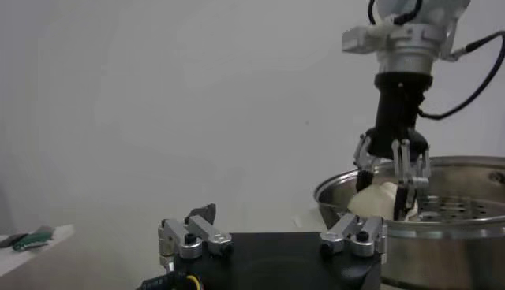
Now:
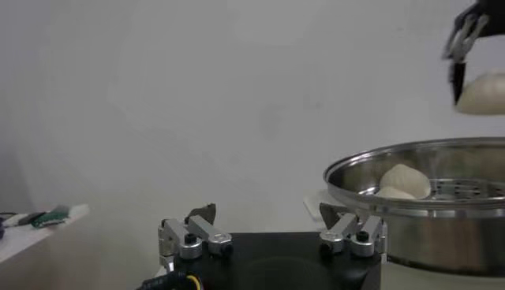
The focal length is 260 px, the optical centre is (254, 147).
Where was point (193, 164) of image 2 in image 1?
[183, 181]
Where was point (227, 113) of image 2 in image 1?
[218, 131]
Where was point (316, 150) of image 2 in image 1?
[305, 167]
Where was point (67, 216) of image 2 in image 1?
[50, 238]
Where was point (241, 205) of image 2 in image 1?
[231, 223]
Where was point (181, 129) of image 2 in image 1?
[172, 147]
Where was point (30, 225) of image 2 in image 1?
[11, 248]
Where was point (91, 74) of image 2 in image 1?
[81, 91]
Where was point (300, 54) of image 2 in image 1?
[289, 74]
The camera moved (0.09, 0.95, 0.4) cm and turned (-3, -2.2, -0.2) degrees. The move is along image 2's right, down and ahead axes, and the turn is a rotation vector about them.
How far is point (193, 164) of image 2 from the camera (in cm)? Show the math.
Same point in image 1: (183, 181)
Lens distortion: small
With the camera's turn undone = (183, 181) rotated by (3, 2.2, 0.2) degrees = (194, 167)
Parallax in y = 167 - 164 = 3 px, too small to triangulate
Depth by eye ≈ 67.1 cm
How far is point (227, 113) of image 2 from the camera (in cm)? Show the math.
Same point in image 1: (218, 131)
Lens distortion: small
With the camera's turn undone = (218, 131) rotated by (3, 2.2, 0.2) degrees = (228, 117)
Parallax in y = 117 - 113 = 4 px, too small to triangulate
Depth by eye ≈ 65.2 cm
